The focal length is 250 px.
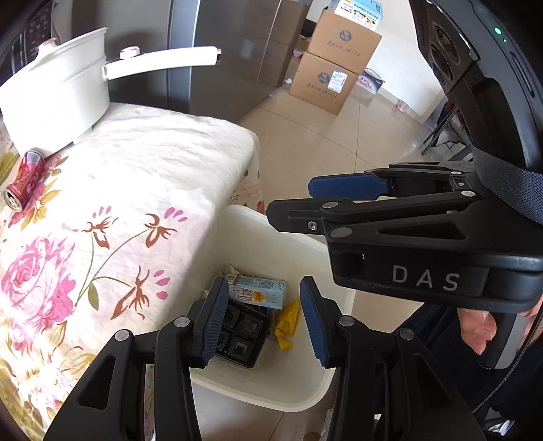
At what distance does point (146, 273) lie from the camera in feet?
0.527

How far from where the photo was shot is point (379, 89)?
1.894 m

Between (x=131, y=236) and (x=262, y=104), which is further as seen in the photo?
(x=262, y=104)

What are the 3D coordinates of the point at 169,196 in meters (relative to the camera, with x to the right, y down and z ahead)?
(-0.101, -0.034, 0.206)

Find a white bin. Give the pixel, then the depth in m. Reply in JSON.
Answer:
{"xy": [305, 244], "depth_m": 0.284}

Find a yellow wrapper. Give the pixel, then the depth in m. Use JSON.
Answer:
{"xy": [287, 326], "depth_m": 0.377}

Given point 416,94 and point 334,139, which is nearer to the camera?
point 334,139

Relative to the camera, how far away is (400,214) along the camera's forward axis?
6.5cm

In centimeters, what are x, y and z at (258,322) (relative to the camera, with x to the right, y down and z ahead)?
(-1.4, 18.7, 39.4)

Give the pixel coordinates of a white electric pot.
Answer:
[58,92]

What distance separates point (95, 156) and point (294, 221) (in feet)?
0.958

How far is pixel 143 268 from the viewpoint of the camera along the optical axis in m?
0.162

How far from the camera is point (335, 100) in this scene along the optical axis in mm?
1018

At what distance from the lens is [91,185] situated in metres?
0.190

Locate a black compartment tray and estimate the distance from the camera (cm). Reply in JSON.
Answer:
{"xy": [241, 332], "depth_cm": 37.8}

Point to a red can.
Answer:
[24, 183]

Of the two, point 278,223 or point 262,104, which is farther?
point 262,104

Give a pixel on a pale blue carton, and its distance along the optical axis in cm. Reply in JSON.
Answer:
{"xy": [258, 292], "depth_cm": 38.6}

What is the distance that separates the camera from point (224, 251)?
14.80 inches

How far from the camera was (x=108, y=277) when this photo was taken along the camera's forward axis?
14.9 cm

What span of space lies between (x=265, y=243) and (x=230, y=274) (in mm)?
147

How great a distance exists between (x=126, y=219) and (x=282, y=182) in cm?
56.2

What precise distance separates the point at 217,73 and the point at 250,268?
0.483 metres
